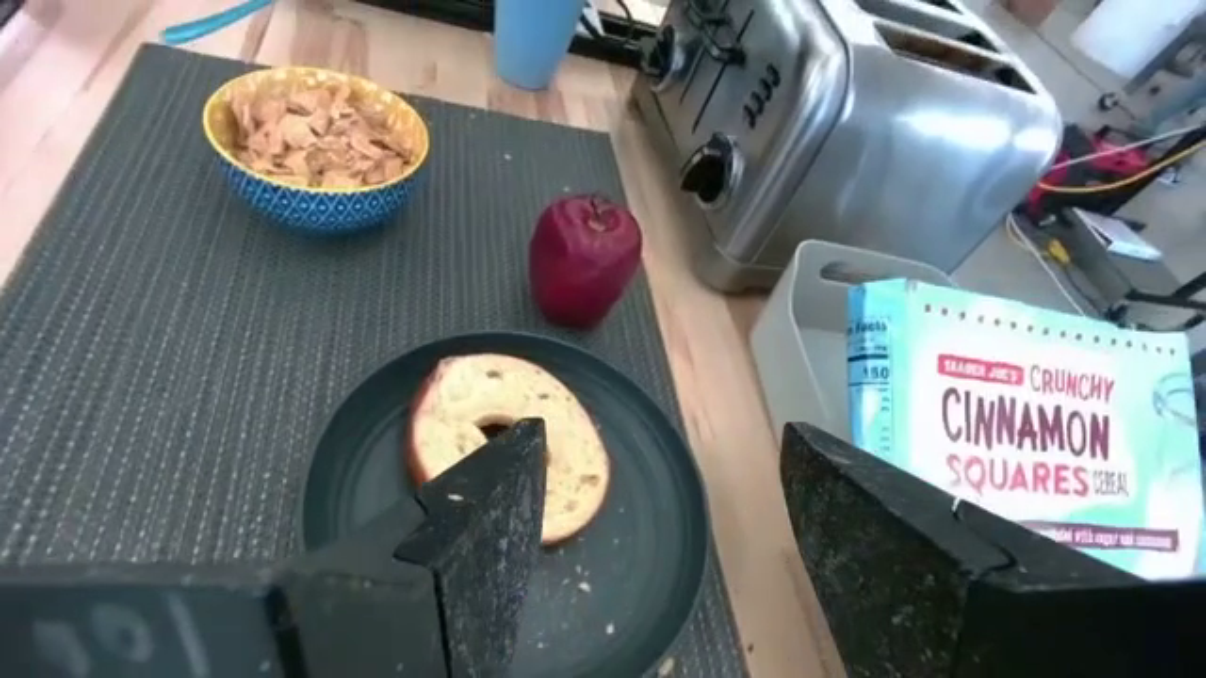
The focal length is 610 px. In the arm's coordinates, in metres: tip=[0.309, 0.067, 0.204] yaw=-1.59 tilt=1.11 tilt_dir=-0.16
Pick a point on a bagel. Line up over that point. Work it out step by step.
Bagel: at (487, 388)
Going straight down, the gripper lands: below the picture
Gap right in the picture ≈ -0.029 m
Gap up in the picture ≈ 0.134 m
Picture right, in the arm's axes = (cos(yaw), sin(yaw)) = (cos(-1.59), sin(-1.59)) = (-0.019, -1.000)
Picture up, in the arm's axes = (-sin(yaw), cos(yaw)) = (1.000, -0.019)
Move = gap right × picture right + gap up × picture up = -0.029 × (-0.019, -1.000) + 0.134 × (1.000, -0.019) = (0.135, 0.026) m
Goal = tip + move = (0.309, 0.067) + (0.135, 0.026) = (0.444, 0.093) m
Distance to move = √(0.135² + 0.026²) = 0.137 m
Lined up before moving (within 0.02 m)? 0.137 ≥ 0.02, so no
